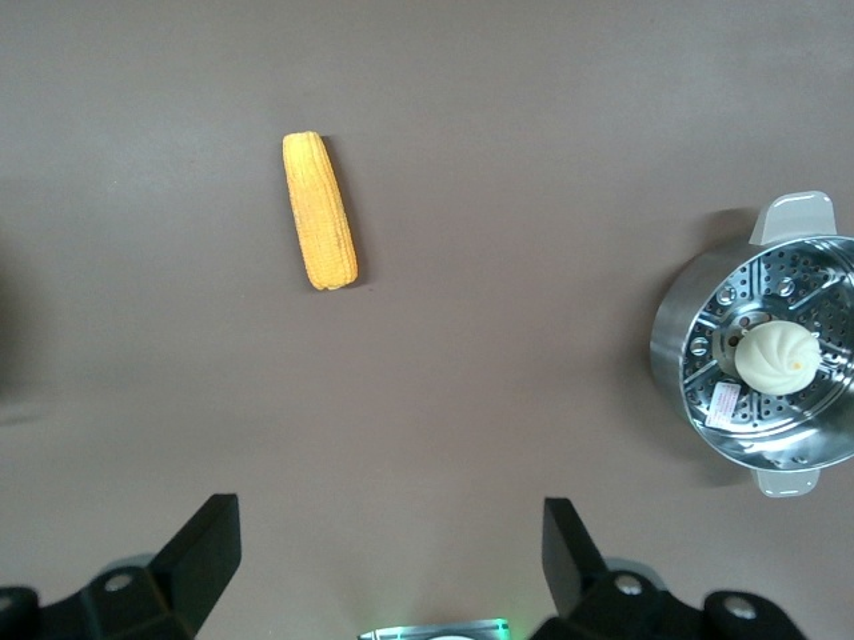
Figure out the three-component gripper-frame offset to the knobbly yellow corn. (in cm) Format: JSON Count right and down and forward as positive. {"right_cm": -9.7, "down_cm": -14.1, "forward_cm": 35.3}
